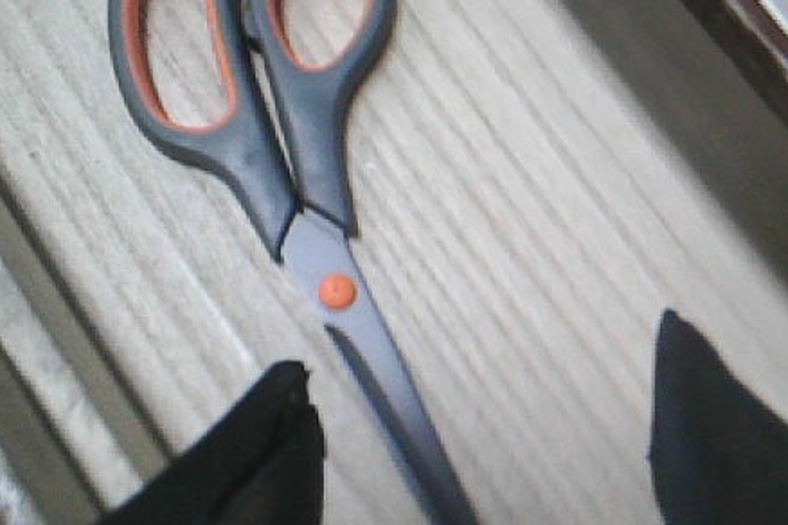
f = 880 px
Along the gripper's pointing direction, the scissors lies ahead of the fingertips by 12 cm.
The lateral correction needed for the scissors is to the left.
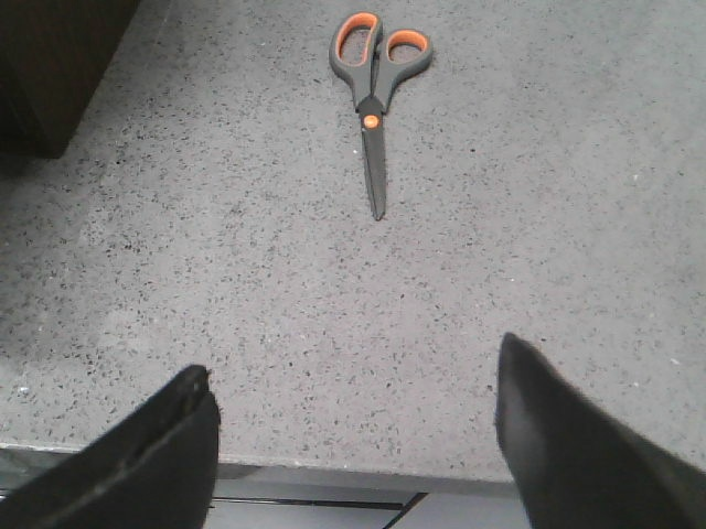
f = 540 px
Along the gripper's pointing direction, the scissors lies ahead of the fingertips by 33 cm.
The lateral correction needed for the scissors is to the right.
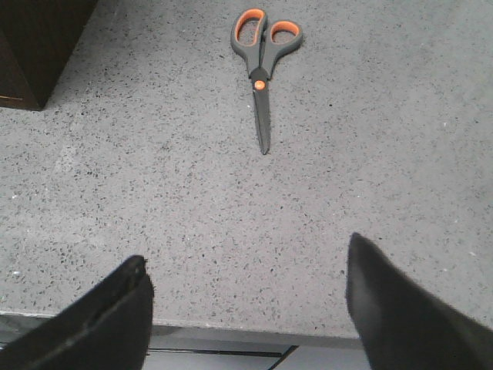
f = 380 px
Along the gripper's pointing direction, the scissors lies ahead of the fingertips by 32 cm.
The lateral correction needed for the scissors is to the right.
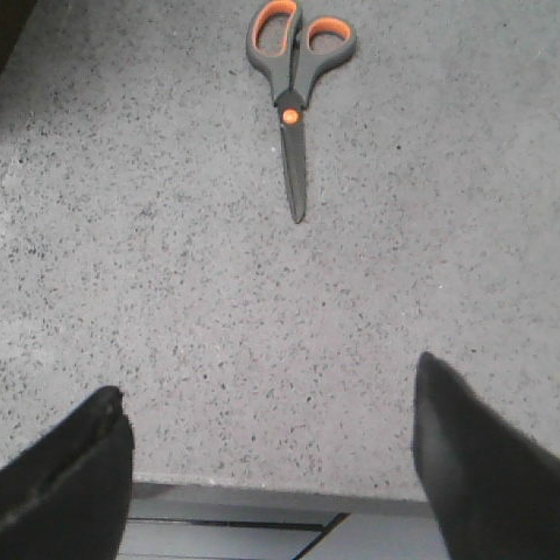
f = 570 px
Along the gripper's pointing direction, the scissors lies ahead of the fingertips by 32 cm.
The lateral correction needed for the scissors is to the right.
